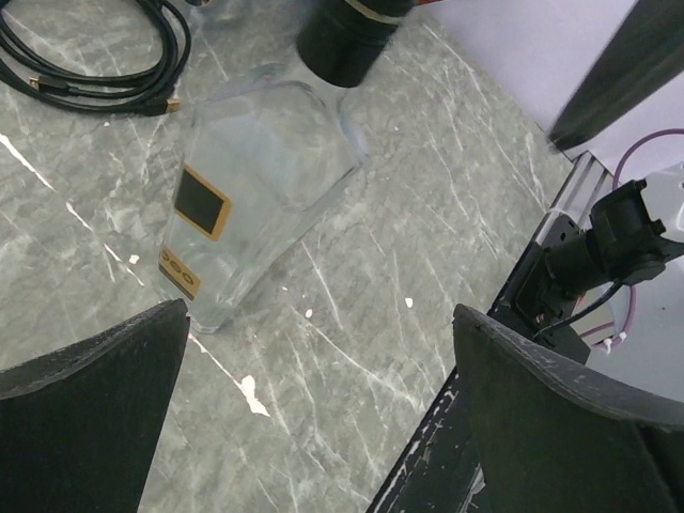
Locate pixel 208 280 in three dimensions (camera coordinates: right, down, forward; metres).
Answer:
(-0.078, 0.014, 0.269)

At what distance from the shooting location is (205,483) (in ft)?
0.983

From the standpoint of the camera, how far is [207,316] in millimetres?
315

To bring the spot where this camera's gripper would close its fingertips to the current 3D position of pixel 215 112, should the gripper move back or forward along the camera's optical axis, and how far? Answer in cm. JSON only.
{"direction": "forward", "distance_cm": 3.7}

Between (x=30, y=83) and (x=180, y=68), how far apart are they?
0.410ft

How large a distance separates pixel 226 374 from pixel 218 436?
0.043 meters

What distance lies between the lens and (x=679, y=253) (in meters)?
0.432

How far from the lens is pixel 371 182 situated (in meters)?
0.486

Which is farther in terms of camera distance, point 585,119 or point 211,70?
point 211,70

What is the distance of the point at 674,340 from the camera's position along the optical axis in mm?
626

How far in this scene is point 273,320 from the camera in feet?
1.216

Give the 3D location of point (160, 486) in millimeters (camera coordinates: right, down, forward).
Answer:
(-115, 146, 288)

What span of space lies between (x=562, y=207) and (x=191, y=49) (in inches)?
19.99

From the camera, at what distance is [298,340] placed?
373 millimetres

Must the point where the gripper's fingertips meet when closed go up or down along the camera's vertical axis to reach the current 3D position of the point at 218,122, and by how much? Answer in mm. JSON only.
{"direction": "up", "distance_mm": 73}

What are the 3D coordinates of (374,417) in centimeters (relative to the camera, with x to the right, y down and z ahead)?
(2.6, 13.1, 37.6)

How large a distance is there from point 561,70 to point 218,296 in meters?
0.657

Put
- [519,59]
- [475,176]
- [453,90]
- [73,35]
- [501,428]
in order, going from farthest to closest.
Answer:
1. [519,59]
2. [453,90]
3. [475,176]
4. [73,35]
5. [501,428]

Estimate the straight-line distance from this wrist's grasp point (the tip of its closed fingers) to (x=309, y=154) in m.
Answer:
0.068

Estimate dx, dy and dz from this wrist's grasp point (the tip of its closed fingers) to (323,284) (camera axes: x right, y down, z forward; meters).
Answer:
(-0.009, 0.007, 0.257)

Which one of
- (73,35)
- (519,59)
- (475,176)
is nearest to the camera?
(73,35)

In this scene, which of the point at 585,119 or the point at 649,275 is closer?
the point at 585,119

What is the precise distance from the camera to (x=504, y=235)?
1.818ft

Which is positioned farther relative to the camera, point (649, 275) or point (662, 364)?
point (662, 364)

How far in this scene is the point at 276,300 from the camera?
37.8 cm

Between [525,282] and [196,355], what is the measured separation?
1.204 feet

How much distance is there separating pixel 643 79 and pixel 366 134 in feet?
1.379
